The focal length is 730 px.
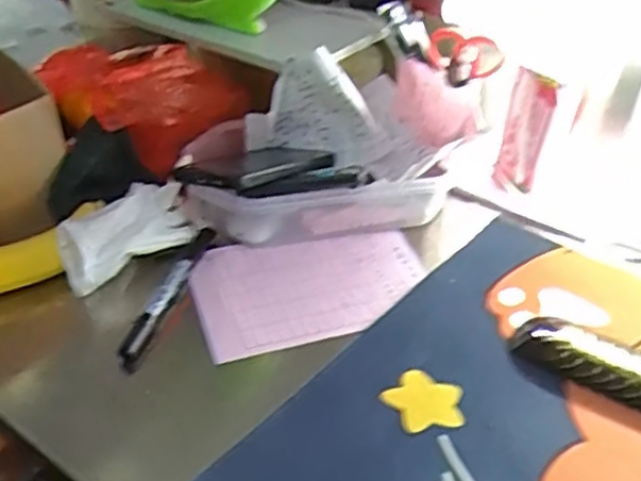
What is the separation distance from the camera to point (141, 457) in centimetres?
56.3

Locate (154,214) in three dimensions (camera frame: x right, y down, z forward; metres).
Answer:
(-0.148, -0.023, 0.646)

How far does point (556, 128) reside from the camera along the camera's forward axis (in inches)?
27.58

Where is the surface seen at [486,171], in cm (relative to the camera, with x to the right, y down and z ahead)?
(17.9, -7.4, 78.6)

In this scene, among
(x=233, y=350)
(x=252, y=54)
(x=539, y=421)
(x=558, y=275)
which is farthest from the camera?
(x=252, y=54)

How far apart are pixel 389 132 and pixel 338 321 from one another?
0.24m

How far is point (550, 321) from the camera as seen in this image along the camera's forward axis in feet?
1.98

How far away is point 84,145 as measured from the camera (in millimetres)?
675

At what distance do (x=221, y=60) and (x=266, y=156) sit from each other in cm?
10.4

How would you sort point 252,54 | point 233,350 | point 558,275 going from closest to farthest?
1. point 233,350
2. point 558,275
3. point 252,54

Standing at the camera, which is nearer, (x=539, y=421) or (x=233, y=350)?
(x=539, y=421)

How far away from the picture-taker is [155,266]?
66.5 centimetres

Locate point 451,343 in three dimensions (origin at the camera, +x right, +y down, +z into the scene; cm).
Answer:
(10.4, 8.1, 57.7)

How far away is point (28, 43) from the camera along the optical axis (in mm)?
1029

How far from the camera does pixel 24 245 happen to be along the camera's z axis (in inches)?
24.87

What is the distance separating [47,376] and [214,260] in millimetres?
174

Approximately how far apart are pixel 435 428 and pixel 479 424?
0.03m

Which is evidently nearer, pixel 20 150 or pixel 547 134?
pixel 20 150

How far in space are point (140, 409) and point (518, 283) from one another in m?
0.34

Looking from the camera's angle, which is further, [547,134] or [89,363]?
[547,134]

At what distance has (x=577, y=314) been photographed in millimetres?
603

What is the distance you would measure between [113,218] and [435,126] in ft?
1.05

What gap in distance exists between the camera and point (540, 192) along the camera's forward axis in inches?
29.10
